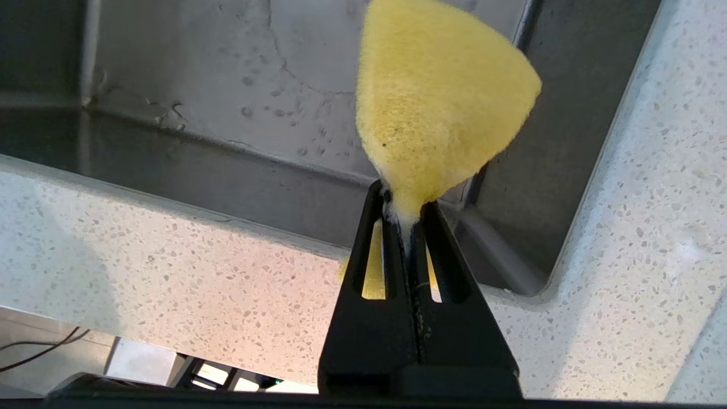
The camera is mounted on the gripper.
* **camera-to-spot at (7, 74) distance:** 339 millimeters
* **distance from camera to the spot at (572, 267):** 248 millimeters
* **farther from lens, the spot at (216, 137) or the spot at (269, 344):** the spot at (216, 137)
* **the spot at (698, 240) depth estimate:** 241 millimeters
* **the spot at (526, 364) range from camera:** 259 millimeters
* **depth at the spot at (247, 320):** 252 millimeters
